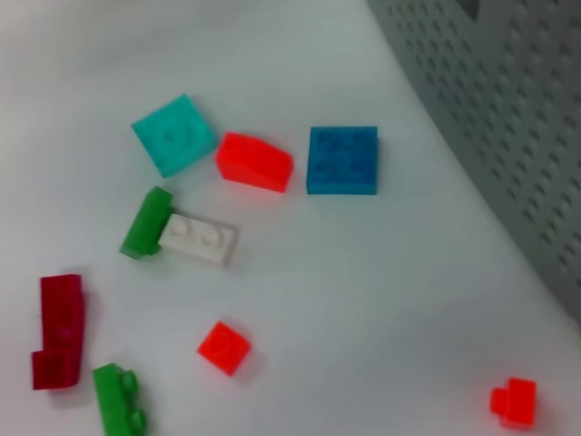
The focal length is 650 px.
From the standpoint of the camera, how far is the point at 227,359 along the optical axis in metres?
0.265

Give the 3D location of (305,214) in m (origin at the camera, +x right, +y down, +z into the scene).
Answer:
(0.007, -0.002, 0.297)

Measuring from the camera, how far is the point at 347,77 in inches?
12.86

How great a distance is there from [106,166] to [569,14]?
228 mm

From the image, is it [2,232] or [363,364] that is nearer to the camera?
[363,364]

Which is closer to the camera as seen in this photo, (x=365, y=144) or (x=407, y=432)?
(x=407, y=432)

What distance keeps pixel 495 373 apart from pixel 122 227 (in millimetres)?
175

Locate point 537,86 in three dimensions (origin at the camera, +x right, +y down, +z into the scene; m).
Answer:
(0.072, -0.039, 0.193)

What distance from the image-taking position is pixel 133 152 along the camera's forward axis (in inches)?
12.76

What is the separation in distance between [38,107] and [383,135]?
181 mm

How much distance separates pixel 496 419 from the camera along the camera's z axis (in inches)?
9.82

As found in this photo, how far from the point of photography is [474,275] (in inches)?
10.80

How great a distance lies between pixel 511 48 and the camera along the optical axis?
0.197 meters

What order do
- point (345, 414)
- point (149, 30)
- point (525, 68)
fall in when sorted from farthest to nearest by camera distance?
point (149, 30), point (345, 414), point (525, 68)

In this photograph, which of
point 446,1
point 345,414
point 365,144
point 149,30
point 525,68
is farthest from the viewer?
point 149,30

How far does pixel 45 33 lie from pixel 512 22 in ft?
0.894

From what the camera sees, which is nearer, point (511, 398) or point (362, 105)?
point (511, 398)

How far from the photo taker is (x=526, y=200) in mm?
236

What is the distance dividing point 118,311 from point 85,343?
1.9 centimetres

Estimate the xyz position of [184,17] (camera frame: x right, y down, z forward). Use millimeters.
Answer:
(-58, -110, 358)

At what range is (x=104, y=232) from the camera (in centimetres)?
30.7

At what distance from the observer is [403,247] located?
0.931 ft

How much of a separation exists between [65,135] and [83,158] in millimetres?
19
